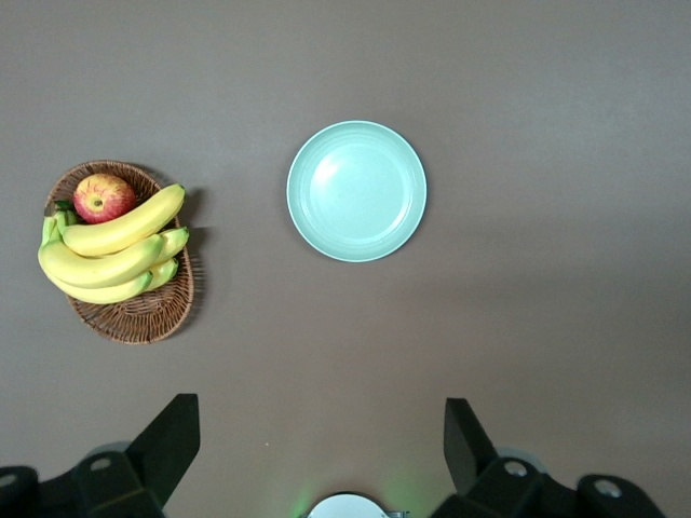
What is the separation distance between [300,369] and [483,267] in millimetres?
329

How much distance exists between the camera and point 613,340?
0.650 metres

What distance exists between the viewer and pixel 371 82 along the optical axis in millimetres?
587

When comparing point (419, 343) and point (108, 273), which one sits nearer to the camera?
point (108, 273)

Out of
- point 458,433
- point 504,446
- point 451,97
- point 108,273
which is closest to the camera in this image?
point 458,433

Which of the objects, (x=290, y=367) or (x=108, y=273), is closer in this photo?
(x=108, y=273)

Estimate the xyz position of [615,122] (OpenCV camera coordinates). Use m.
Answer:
(0.377, -0.200, 0.586)

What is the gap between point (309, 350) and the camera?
0.669m

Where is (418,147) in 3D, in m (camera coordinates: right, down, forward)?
(0.100, -0.167, 0.601)

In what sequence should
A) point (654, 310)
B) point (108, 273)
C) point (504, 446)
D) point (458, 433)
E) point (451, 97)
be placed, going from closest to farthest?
point (458, 433) < point (108, 273) < point (451, 97) < point (654, 310) < point (504, 446)

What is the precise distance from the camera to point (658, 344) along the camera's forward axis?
25.54 inches

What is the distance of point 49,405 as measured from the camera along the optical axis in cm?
70.4

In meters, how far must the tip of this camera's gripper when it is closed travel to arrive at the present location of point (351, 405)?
0.550

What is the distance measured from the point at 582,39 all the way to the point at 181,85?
1.843 feet

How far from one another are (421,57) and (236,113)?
27.2cm

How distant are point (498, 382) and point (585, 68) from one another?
0.480 metres

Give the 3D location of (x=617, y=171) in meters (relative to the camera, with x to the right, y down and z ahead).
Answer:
(0.387, -0.134, 0.599)

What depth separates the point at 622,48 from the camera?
0.567 metres

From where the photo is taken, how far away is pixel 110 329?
64.8 cm

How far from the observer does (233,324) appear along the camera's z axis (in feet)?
2.181

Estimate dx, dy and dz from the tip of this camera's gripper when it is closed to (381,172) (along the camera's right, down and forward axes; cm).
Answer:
(5.8, -19.4, 44.0)

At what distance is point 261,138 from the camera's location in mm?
607

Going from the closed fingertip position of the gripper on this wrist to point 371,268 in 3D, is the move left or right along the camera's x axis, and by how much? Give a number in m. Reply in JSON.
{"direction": "right", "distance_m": 0.045}

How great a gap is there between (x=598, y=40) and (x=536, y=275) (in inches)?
13.19

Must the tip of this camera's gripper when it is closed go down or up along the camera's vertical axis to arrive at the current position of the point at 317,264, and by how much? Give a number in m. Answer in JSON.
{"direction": "up", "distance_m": 0.060}

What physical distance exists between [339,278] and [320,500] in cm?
39.9

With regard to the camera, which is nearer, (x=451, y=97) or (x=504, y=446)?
(x=451, y=97)
